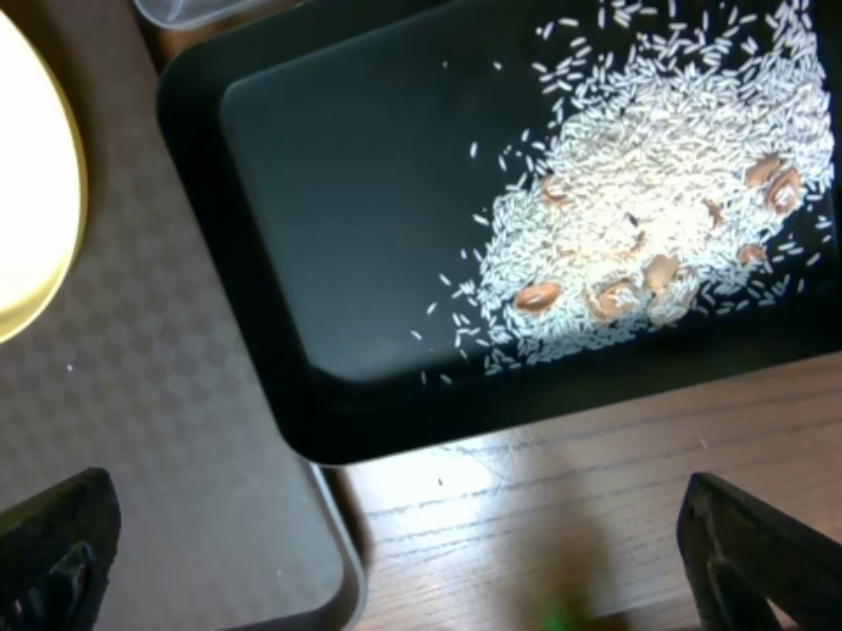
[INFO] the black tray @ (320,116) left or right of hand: left
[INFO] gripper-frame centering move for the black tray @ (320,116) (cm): 3.3 to the left, then 4.6 up
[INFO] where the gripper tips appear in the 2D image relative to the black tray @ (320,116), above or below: below
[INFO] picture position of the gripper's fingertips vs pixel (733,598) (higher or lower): higher
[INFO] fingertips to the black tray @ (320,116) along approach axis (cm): 19.6
